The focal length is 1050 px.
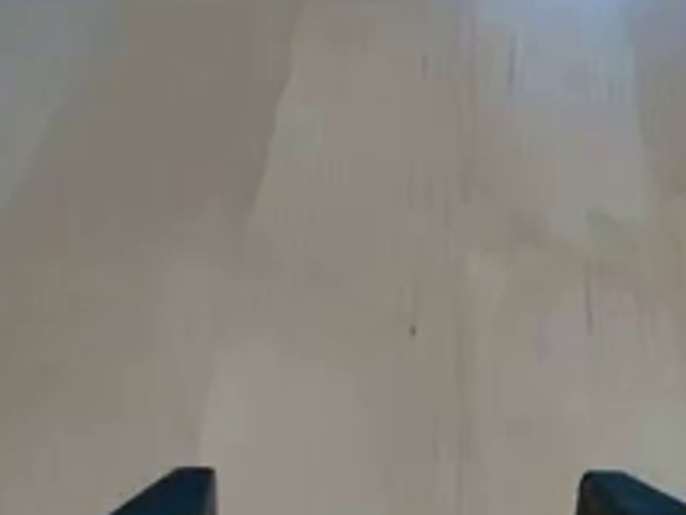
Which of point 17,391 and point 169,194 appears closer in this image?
point 17,391

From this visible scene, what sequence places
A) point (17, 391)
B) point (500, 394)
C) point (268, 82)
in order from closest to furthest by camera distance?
point (17, 391) → point (500, 394) → point (268, 82)

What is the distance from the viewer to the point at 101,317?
0.190m

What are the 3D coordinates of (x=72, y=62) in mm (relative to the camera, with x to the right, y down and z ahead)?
(-62, -44, 239)

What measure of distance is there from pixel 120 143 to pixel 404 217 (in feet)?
0.209

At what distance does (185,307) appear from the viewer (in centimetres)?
19.8

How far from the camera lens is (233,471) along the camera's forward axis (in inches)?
6.88

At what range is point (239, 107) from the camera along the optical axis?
0.244 m

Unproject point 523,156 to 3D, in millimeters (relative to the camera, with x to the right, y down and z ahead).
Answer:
(43, -24, 259)

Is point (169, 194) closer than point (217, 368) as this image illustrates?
No

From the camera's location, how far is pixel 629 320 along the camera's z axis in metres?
0.228

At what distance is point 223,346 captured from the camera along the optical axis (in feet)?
0.636

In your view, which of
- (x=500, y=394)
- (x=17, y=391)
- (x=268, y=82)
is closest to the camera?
(x=17, y=391)

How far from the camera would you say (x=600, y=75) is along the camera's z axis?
29.5 cm

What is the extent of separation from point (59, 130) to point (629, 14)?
7.16 inches

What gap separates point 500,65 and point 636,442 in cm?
11.9

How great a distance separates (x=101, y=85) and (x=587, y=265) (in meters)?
0.117

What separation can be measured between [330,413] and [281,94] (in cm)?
9.3

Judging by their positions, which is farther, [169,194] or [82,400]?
[169,194]

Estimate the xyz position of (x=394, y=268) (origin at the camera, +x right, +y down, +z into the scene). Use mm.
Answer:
(10, 3, 220)

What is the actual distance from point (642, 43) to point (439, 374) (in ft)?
0.508

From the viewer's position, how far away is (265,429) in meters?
0.183

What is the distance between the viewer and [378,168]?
242 mm
